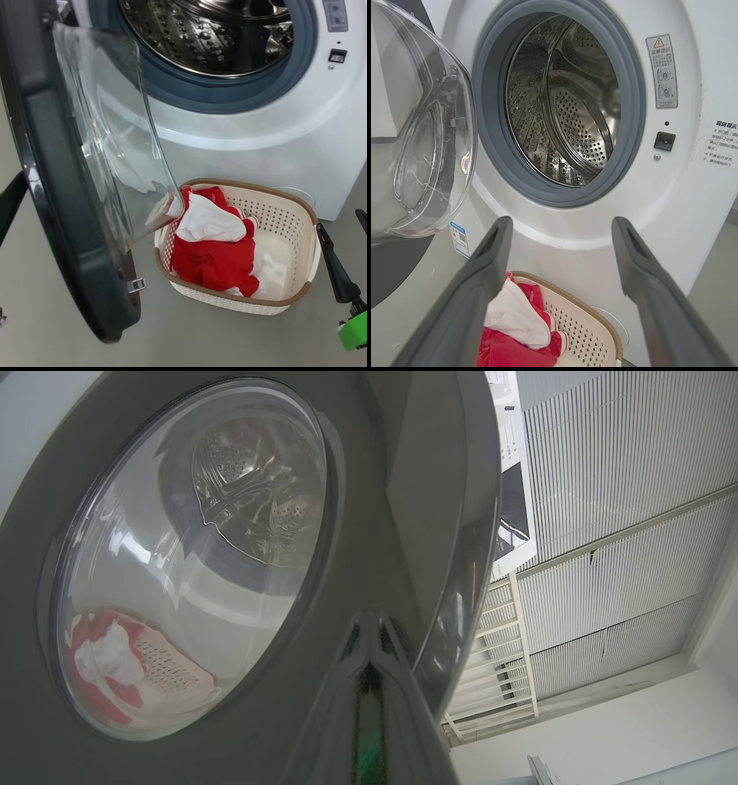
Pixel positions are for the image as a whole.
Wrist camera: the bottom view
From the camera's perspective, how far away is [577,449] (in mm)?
1340

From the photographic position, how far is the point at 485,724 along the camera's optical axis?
262.6 cm

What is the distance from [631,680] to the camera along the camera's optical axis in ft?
7.93

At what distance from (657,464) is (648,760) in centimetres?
209.8

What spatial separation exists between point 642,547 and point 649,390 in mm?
925

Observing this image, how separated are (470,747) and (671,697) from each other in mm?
1704

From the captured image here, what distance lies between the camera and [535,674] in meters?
2.37

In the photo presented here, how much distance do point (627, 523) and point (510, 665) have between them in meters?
1.22

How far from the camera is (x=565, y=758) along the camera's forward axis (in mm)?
2244

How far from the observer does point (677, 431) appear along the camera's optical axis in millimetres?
1310

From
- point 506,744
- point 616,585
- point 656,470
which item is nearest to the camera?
point 656,470

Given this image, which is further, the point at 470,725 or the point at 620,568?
the point at 470,725

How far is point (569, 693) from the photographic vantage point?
256.1cm

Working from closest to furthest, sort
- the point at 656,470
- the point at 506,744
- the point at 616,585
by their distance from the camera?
the point at 656,470 < the point at 616,585 < the point at 506,744

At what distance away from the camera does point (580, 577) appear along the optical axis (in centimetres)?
180.1

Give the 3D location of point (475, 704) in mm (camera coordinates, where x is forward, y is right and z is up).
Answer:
(2472, 906, -988)

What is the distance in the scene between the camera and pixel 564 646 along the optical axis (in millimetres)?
2184

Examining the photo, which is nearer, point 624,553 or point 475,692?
point 624,553

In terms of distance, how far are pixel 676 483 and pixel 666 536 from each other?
34.5 centimetres

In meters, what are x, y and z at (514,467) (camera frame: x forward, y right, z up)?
(0.426, 0.218, 0.195)

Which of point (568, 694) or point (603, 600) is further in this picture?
point (568, 694)

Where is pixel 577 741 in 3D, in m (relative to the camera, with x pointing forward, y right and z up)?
(2.293, 1.716, -1.247)

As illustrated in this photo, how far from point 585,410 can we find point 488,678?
6.159ft
